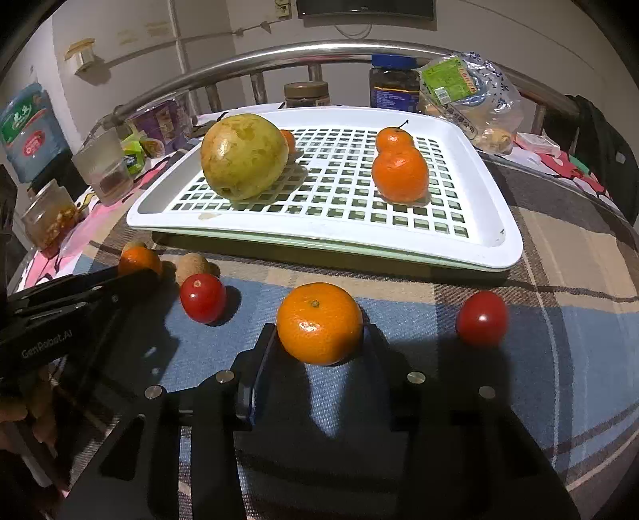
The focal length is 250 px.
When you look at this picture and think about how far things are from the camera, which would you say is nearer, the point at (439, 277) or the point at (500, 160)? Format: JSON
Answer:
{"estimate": "point at (439, 277)"}
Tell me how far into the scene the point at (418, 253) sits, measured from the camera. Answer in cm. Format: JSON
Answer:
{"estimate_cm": 11.4}
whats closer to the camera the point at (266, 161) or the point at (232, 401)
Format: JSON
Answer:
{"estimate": "point at (232, 401)"}
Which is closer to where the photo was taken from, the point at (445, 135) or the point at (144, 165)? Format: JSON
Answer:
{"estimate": "point at (445, 135)"}
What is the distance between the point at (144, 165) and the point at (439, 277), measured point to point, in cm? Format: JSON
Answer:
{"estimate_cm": 44.6}
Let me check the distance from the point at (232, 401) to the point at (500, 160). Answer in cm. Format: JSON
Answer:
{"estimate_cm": 39.0}
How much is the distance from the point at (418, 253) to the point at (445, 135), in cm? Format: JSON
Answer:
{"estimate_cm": 23.4}
